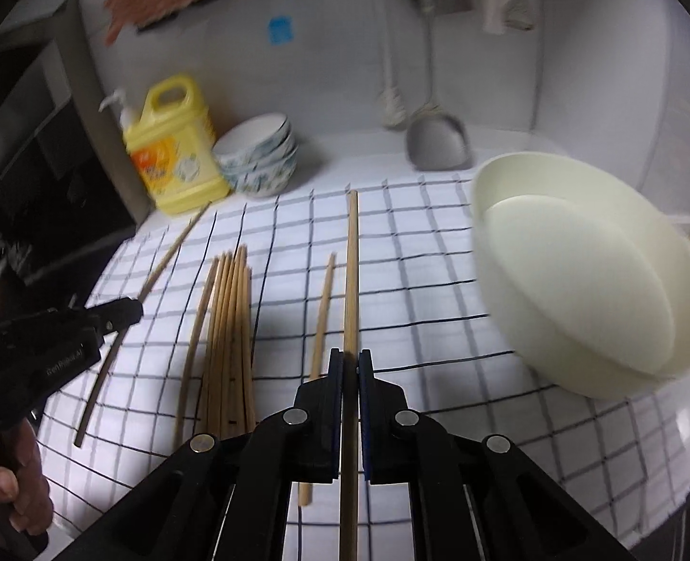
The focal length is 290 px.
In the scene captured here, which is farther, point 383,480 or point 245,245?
point 245,245

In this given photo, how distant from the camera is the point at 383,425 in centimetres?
7.7

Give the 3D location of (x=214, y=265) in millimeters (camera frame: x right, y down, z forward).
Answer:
(-155, -18, 326)

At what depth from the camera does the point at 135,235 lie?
0.433 meters

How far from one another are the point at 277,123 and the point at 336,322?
29.8 centimetres

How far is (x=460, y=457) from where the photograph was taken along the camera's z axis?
64 millimetres

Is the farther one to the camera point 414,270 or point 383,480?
point 414,270

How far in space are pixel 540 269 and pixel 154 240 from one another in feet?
1.642

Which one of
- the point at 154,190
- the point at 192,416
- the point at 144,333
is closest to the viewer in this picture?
the point at 192,416

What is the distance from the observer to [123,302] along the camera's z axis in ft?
0.530

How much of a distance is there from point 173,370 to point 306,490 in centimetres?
16.9

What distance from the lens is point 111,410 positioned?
0.212 meters

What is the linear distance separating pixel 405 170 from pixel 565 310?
303mm

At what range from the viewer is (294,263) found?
0.310 metres

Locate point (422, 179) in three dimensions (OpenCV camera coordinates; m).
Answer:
(0.098, -0.130, 0.352)

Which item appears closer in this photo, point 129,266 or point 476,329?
point 476,329

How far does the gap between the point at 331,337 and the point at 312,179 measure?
0.913ft

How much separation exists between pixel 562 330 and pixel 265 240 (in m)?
0.313

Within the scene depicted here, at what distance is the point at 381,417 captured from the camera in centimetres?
7.9

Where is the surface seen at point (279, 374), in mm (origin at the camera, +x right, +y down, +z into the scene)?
(-54, 77, 228)

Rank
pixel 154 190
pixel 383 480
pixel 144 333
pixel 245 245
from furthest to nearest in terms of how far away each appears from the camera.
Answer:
pixel 154 190 → pixel 245 245 → pixel 144 333 → pixel 383 480

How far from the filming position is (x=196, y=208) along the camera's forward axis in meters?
0.432

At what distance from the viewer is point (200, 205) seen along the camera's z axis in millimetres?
427
